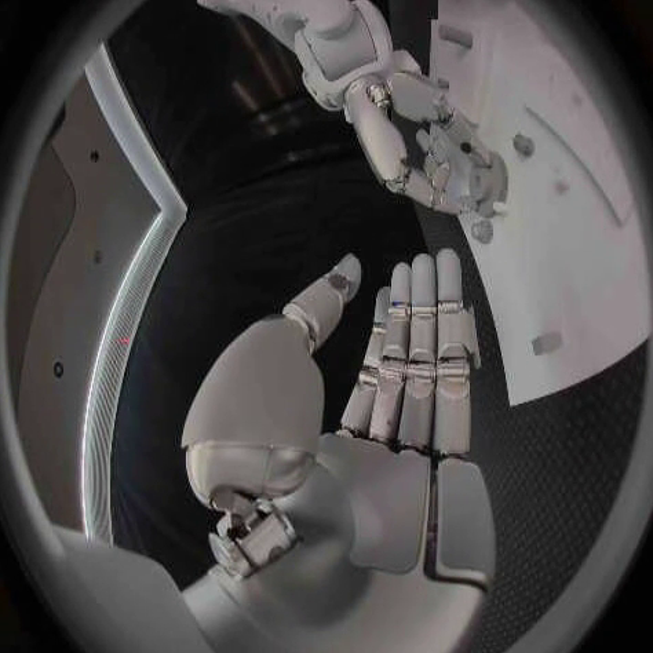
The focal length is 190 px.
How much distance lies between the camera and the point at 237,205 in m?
1.095

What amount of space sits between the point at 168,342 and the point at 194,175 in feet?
3.197

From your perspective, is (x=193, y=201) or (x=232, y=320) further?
(x=193, y=201)

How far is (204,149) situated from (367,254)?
47.75 inches

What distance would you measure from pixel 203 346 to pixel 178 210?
107.8 cm

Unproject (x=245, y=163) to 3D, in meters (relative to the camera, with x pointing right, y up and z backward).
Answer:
(-0.555, 0.893, -1.020)

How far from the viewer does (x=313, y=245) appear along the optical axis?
0.793m

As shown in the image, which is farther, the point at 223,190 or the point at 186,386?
the point at 223,190

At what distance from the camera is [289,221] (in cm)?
89.1

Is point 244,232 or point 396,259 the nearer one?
point 396,259

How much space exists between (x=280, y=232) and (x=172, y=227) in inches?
41.49

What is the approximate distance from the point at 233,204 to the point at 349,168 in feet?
2.660

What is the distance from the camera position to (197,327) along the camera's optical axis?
0.806m

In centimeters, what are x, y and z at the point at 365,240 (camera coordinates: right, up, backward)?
(16.3, 29.0, -73.7)

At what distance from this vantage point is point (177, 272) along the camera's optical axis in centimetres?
103.6

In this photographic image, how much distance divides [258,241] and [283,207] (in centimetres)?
21.9

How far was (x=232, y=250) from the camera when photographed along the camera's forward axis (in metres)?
0.935

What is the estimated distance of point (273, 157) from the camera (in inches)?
39.78

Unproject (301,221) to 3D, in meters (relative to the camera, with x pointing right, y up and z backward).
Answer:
(-0.129, 0.423, -0.873)

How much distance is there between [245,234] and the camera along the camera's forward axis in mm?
949

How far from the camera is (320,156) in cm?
101.4
